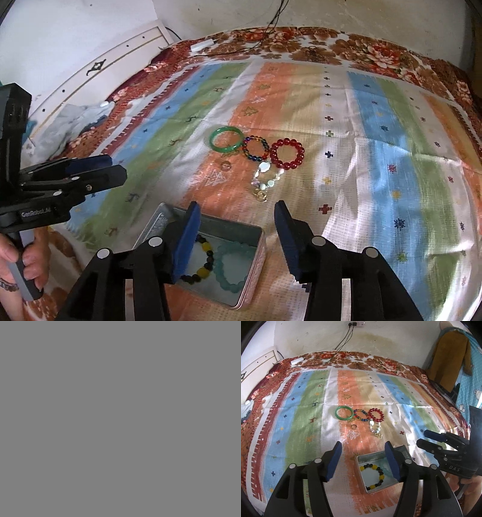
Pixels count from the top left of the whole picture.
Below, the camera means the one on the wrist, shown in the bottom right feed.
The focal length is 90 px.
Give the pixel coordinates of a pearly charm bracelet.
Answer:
(375,429)

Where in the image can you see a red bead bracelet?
[376, 415]

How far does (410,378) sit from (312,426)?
107.2 cm

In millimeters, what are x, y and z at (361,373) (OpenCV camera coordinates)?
(-10, -366, 648)

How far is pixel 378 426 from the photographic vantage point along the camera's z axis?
349 millimetres

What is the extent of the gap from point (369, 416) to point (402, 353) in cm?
110.6

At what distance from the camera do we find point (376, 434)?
0.325 m

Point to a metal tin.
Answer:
[361,473]

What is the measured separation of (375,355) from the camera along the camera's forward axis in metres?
0.887

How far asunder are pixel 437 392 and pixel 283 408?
1.444m

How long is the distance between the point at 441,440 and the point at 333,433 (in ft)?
1.005

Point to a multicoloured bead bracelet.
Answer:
[361,415]

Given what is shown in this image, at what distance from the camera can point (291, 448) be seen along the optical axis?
212 millimetres

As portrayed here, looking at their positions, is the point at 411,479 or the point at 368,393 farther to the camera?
the point at 368,393

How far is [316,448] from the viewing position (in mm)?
239

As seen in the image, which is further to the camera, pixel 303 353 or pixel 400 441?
pixel 303 353

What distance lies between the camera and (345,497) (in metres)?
0.167

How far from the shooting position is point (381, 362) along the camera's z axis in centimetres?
85.4

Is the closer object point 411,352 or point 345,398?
point 345,398

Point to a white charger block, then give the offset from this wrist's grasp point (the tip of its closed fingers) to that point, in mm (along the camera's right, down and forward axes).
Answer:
[297, 360], offset (-665, -639, 477)

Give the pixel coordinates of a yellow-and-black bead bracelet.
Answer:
(373,476)

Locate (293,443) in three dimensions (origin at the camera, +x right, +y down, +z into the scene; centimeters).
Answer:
(-22.0, 7.1, 22.6)

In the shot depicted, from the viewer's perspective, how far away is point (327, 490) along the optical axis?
0.170 meters
